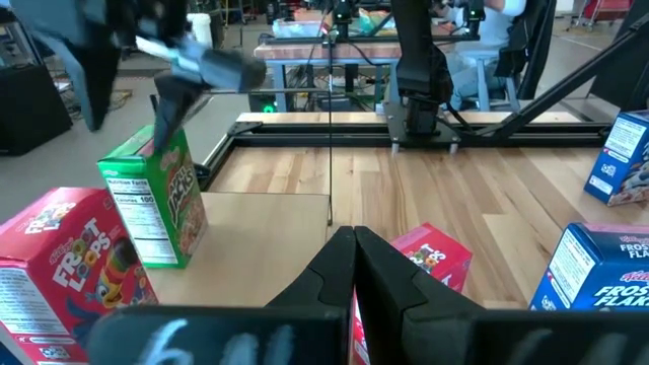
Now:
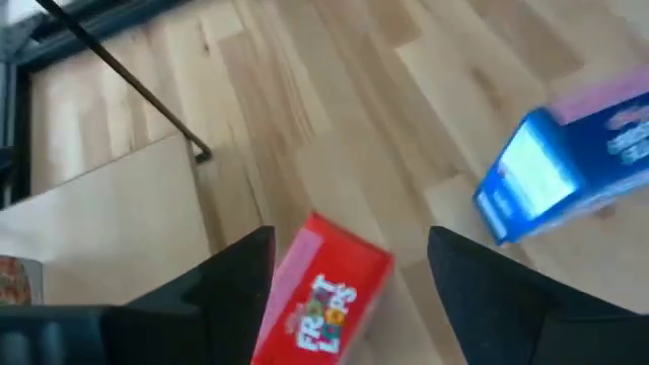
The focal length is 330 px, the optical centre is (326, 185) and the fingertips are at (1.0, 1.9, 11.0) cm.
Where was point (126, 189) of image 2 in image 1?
[280, 208]
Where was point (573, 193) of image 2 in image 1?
[595, 264]
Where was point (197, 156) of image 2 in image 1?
[327, 219]
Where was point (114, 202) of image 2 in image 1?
[269, 211]
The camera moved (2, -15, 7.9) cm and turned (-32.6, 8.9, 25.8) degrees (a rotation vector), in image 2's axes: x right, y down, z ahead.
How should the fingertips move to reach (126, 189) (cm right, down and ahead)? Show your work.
In image 1: (280, 208)
Lens distortion: small
Without the rotation = (280, 208) rotated by (32.6, -8.9, -25.8) degrees = (188, 45)
Parallax in y = 45 − 189 = -144 px
Pixels from centre = 45 − 185 = -140 px
Depth = (focal length × move down − pixels from centre × move ahead) / parallax = (330 × (-15) − (-140) × 7.9) / (-144) = (-4950 − (-1106)) / (-144) = -3844 / (-144) = 26.7 cm
Right of the camera ≈ -16.4 cm
Down from the camera ≈ 0.3 cm
From the fingertips = (right, down, depth) − fingertips = (-16.4, 0.3, 26.7) − (1.0, 1.9, 11.0) = (-17.4, -1.6, 15.7) cm
Between the fingers? no
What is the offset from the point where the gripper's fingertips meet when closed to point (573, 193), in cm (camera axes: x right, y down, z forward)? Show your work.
In image 1: (595, 264)
Lens distortion: small
Without the rotation = (595, 264) rotated by (32.6, -8.9, -25.8) degrees = (511, -42)
Parallax in y = -42 − 193 = -235 px
Pixels from centre = -42 − 185 = -227 px
Depth = (focal length × move down − pixels from centre × move ahead) / parallax = (330 × (-15) − (-227) × 7.9) / (-235) = (-4950 − (-1793.3)) / (-235) = -3156.7 / (-235) = 13.4 cm
Right of the camera ≈ 10.2 cm
Down from the camera ≈ 0.3 cm
From the fingertips = (right, down, depth) − fingertips = (10.2, 0.3, 13.4) − (1.0, 1.9, 11.0) = (9.2, -1.6, 2.4) cm
Between the fingers? no
